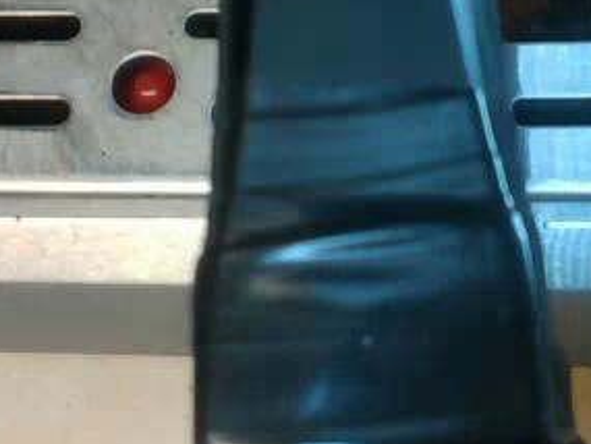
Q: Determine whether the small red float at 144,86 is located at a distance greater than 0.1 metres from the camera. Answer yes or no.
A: yes
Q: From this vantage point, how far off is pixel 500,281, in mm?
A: ~88 millimetres
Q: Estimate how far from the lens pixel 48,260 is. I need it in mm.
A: ~211 millimetres
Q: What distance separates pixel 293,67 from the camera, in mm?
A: ~94 millimetres
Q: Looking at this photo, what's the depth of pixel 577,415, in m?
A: ~0.238 metres
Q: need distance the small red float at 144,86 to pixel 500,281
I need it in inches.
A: ~5.3 inches
